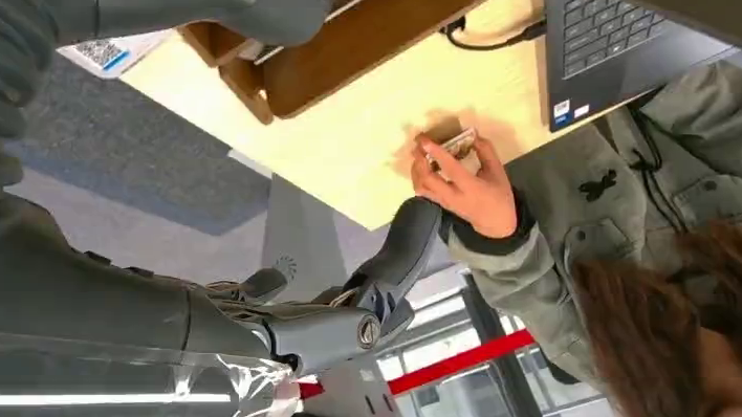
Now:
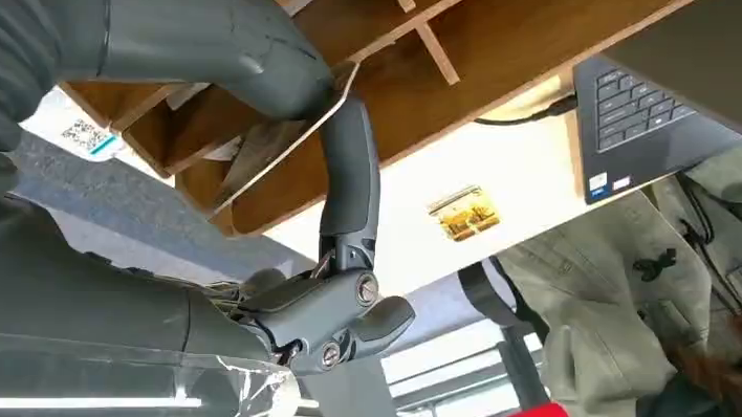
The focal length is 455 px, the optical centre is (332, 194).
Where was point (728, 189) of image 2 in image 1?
[677, 122]
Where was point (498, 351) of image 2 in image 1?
[462, 296]
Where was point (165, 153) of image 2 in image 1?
[212, 44]
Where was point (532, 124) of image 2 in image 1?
[508, 49]
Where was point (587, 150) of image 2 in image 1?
[553, 77]
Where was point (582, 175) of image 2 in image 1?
[547, 105]
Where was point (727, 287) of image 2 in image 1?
[672, 208]
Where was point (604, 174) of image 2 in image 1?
[567, 101]
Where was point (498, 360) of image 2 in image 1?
[462, 305]
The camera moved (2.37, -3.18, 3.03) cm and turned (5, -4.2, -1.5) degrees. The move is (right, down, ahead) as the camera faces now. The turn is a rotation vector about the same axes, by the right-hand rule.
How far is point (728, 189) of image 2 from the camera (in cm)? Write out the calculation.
Match in image 1: (677, 122)
Lens distortion: small
Without the rotation = (677, 122) rotated by (-5, 4.2, 1.5) degrees = (730, 169)
Parallax in y = 169 - 189 = -20 px
Pixels from centre = 169 - 194 = -25 px
Depth = (focal length * move down - pixels from centre * move ahead) / parallax = (455 * (-3.18) - (-25) * 3.03) / (-20) = (-1446.9 - (-75.75)) / (-20) = -1371.15 / (-20) = 68.6 cm
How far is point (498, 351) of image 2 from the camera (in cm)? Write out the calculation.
Match in image 1: (462, 296)
Lens distortion: small
Without the rotation = (462, 296) rotated by (-5, 4.2, 1.5) degrees = (499, 346)
Parallax in y = 346 - 351 = -5 px, too small to triangulate
Estimated depth ≈ 355.7 cm
